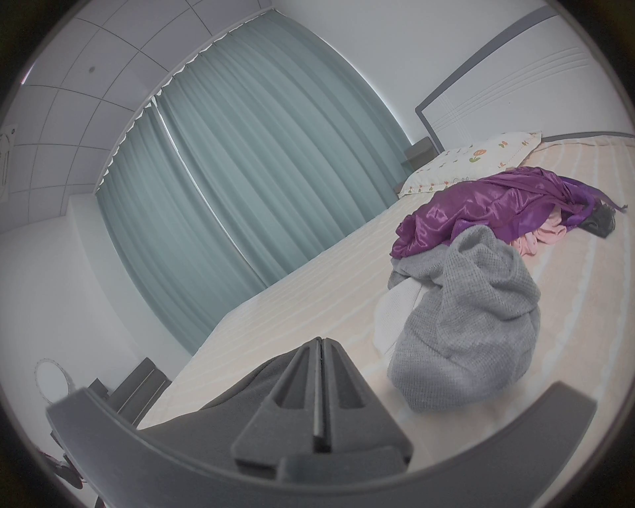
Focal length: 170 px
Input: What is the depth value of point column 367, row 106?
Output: 1.10 m.
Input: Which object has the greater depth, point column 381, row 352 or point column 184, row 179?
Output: Point column 184, row 179.
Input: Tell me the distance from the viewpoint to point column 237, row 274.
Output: 1.43 m.
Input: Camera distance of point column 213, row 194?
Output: 1.25 m.
